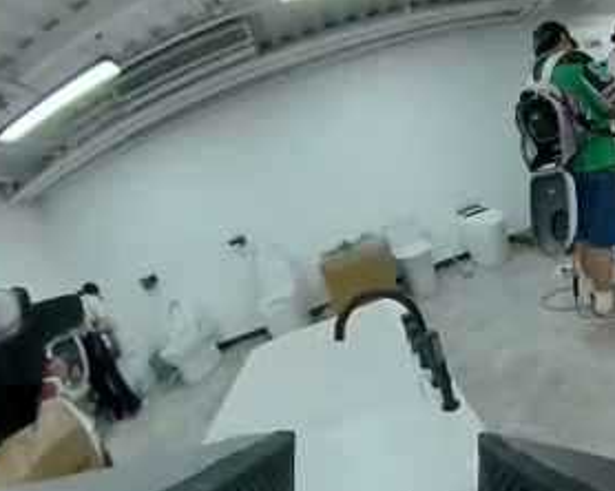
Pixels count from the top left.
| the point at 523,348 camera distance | 1.53 m |
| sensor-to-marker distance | can't see any marker |
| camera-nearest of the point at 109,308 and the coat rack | not found |
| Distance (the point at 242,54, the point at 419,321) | 2.99 m |
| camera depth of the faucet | 0.63 m |
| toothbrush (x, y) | no toothbrush in this image |
